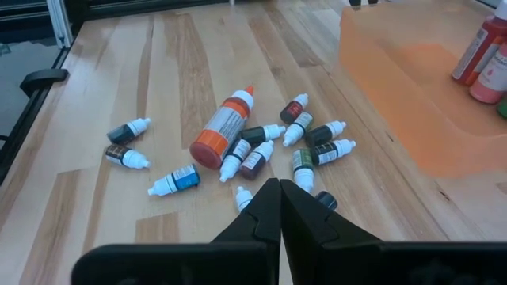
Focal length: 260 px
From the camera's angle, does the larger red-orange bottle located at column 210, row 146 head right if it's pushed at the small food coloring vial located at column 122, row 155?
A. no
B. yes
A. no

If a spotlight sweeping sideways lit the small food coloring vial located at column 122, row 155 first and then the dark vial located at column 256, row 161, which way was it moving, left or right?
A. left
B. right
B. right

